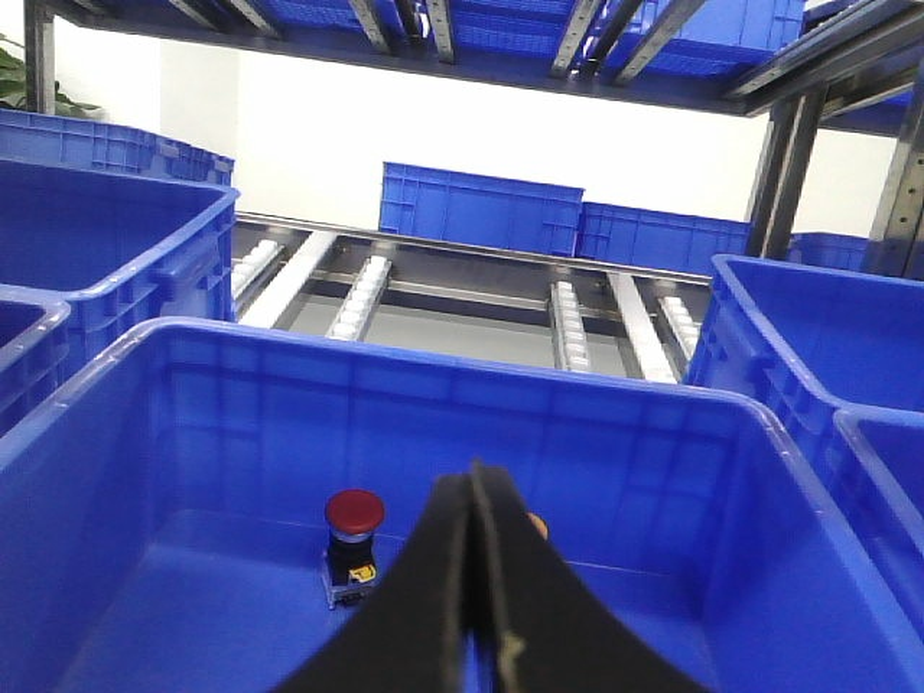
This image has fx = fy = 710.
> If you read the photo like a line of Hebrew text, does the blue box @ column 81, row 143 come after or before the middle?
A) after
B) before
A
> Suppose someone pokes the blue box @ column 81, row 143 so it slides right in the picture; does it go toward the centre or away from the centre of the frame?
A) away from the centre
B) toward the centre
B
